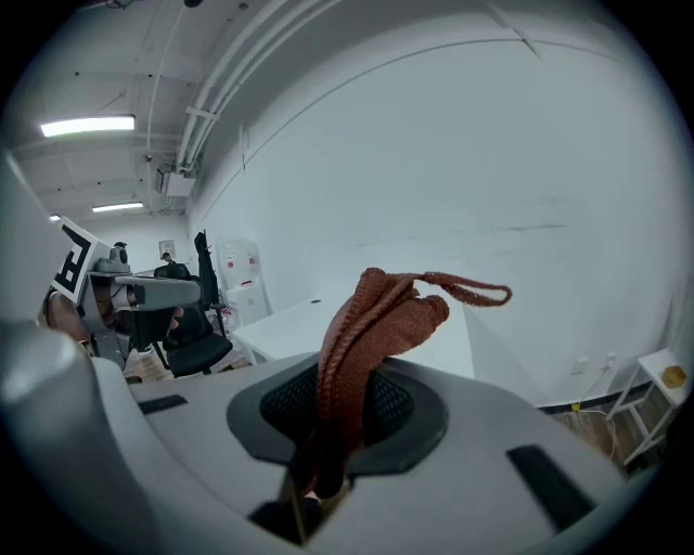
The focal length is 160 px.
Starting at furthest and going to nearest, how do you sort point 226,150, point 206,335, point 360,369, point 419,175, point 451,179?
1. point 226,150
2. point 206,335
3. point 419,175
4. point 451,179
5. point 360,369

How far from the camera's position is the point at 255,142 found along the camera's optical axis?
1.324 m

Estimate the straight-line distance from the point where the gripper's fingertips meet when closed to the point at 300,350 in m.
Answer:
0.469

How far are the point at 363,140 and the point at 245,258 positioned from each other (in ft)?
4.678

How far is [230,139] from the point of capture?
64.42 inches

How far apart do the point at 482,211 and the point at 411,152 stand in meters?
0.427

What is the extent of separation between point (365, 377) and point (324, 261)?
1.010 meters

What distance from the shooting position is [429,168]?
0.632m

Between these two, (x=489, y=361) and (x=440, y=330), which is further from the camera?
(x=489, y=361)

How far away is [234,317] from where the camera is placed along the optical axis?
4.735 feet

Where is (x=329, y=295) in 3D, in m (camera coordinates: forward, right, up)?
(1.092, -0.116, -0.156)

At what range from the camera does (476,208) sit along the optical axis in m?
0.562

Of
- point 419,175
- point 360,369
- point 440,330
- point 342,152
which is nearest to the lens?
point 360,369

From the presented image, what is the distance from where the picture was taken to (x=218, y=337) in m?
1.177

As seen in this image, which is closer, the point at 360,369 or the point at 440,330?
the point at 360,369

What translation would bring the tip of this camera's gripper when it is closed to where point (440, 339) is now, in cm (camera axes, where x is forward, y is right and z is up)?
(32.8, 29.2, -15.1)

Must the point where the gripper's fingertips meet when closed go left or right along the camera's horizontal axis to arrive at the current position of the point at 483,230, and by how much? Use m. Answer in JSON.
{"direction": "right", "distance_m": 0.584}

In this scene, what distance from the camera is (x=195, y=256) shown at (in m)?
3.246

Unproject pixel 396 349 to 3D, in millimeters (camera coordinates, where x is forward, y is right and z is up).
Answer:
(75, 25, -38)

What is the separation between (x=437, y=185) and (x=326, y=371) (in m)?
0.825

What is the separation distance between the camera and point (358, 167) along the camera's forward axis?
819mm

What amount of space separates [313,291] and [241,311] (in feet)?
2.657

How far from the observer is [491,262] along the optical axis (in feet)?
1.851

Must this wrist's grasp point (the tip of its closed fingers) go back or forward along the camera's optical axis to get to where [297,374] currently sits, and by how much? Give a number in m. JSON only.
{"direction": "back", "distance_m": 0.038}

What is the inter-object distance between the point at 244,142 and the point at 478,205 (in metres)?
2.337

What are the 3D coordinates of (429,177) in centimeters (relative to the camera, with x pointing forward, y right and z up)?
(64.2, 38.2, 43.5)

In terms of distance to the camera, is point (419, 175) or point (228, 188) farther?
point (228, 188)
